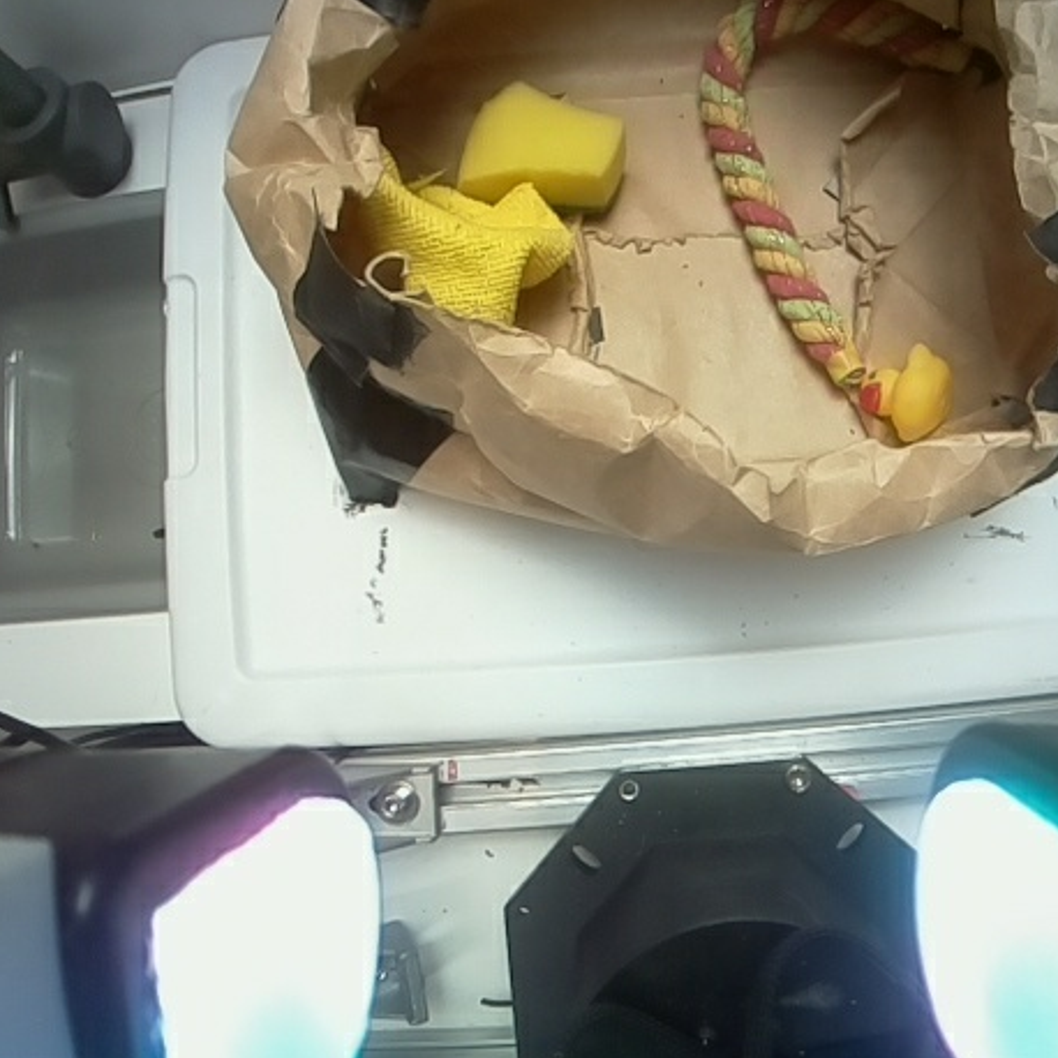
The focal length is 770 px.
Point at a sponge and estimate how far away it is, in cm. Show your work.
Location: (544, 148)
Endpoints: (469, 132), (623, 171)
Size in pixels = √((623 - 469)² + (171 - 132)²) = 159 px
Actual size ≈ 5.9 cm
Distance from the camera = focal length × actual size / size in pixels = 770 × 5.9 / 159 = 28.6 cm
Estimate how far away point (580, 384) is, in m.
0.173
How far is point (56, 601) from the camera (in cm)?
31.0
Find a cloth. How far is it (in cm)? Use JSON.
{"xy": [453, 252], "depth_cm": 24.0}
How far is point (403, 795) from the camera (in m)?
0.286
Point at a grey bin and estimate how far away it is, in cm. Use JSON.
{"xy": [33, 421], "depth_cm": 31.9}
